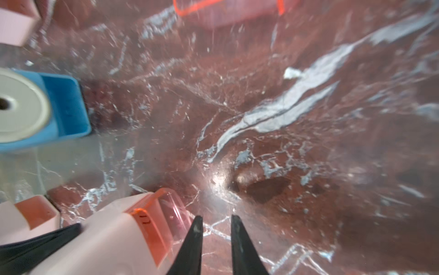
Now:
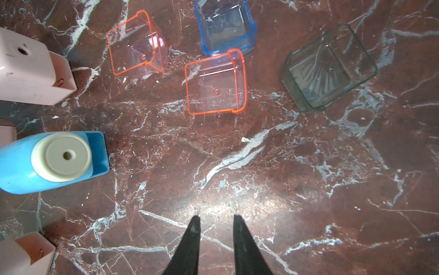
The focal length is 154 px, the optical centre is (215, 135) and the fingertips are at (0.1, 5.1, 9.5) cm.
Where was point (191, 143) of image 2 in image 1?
[191, 88]
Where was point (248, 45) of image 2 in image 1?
out of view
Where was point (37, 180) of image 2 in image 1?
out of view
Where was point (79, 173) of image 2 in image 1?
[29, 131]
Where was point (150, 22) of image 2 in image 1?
out of view
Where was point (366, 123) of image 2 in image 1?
out of view
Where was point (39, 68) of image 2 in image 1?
out of view
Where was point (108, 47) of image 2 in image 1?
out of view
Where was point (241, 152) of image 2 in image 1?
[281, 100]
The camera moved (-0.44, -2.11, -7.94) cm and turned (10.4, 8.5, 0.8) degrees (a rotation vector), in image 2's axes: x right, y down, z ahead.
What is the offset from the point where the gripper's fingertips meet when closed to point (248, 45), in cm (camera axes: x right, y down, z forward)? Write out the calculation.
In image 1: out of view, so can't triangulate
Depth: about 16.0 cm
Right of the camera: about 3.4 cm
Down from the camera: about -8.6 cm
From the fingertips = (right, down, depth) - fingertips = (3.4, -8.6, 16.0) - (0.1, 5.1, 9.5) = (3.3, -13.7, 6.5) cm
If I closed now, would that point be between the fingertips? no
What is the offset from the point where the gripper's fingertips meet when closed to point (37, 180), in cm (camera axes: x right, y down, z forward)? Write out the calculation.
In image 1: out of view, so can't triangulate
Depth: about 14.8 cm
Right of the camera: about -17.2 cm
Down from the camera: about 4.0 cm
From the fingertips = (right, down, depth) - fingertips = (-17.2, 4.0, 14.8) - (0.1, 5.1, 9.5) = (-17.3, -1.1, 5.3) cm
If I closed now, would that point be between the fingertips? no
